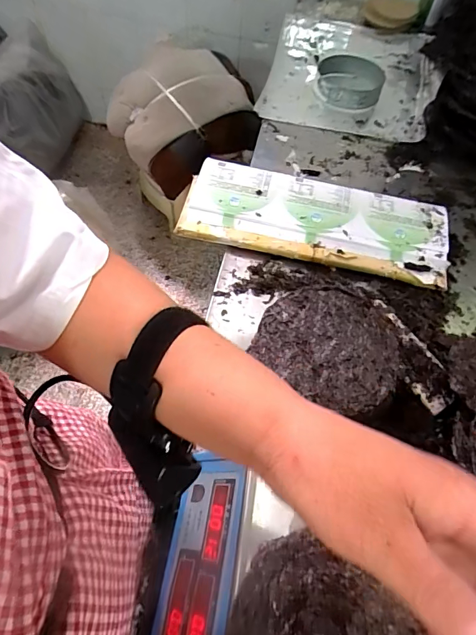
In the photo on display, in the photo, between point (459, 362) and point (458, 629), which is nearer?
point (458, 629)

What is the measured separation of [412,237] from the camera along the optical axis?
804 millimetres

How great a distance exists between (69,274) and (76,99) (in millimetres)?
2441

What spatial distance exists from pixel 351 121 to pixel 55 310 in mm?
1044

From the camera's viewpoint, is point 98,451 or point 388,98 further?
point 388,98

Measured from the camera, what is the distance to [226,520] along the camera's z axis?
438 millimetres

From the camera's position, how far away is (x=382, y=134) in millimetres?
1035

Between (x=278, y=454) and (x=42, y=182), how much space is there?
22.0cm

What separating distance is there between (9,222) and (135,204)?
72.96 inches

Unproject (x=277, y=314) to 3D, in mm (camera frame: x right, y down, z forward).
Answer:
(58, -4, 624)

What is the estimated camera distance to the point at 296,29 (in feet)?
4.625

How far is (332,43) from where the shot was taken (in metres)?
1.399

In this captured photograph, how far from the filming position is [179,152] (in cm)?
143.9

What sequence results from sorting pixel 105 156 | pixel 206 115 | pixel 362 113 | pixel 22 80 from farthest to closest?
pixel 105 156
pixel 22 80
pixel 206 115
pixel 362 113

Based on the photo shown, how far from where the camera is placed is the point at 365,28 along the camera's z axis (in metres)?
1.326

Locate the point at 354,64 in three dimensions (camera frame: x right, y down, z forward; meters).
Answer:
(0.312, -0.677, 1.139)

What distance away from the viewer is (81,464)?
37.3 centimetres

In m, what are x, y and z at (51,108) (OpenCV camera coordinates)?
(-0.818, -0.920, 1.871)

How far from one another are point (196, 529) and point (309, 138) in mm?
923

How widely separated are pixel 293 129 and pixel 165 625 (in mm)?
1037

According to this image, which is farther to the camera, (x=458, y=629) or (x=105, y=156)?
(x=105, y=156)

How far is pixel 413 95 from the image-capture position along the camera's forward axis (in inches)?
44.96

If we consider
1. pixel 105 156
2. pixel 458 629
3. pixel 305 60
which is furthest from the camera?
pixel 105 156
